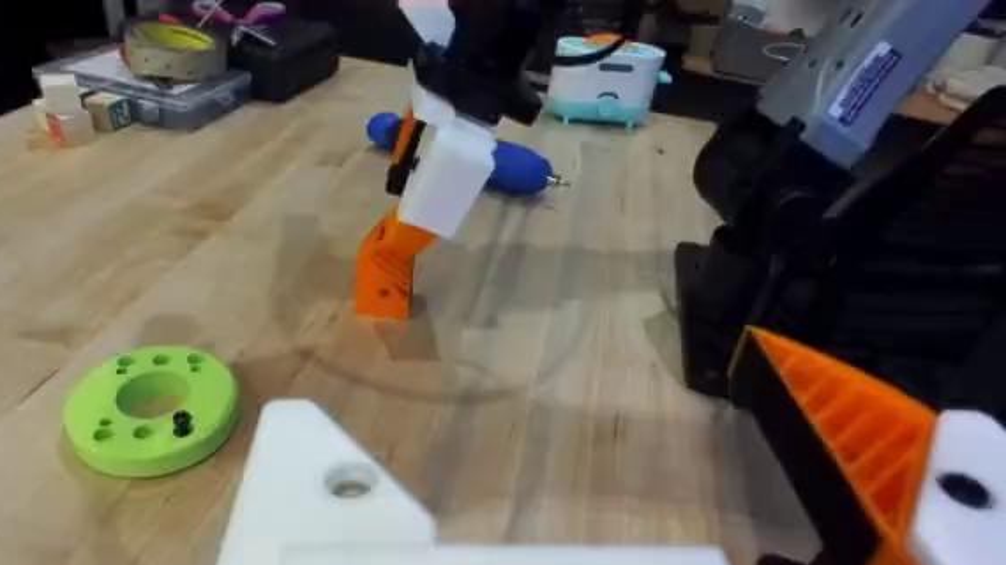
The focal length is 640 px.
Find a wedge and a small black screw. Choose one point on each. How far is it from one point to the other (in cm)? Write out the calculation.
Wedge: pixel (385, 263), depth: about 43.6 cm
Small black screw: pixel (180, 424), depth: about 33.5 cm
Gap across the image: about 13.6 cm
Depth gap = 43.6 - 33.5 = 10.1 cm
Total distance = sqrt(gap across the image^2 + depth gap^2) = sqrt(13.6^2 + 10.1^2) = 16.9 cm
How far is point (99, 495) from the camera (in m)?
0.32
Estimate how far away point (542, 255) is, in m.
0.56
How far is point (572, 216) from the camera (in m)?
0.62
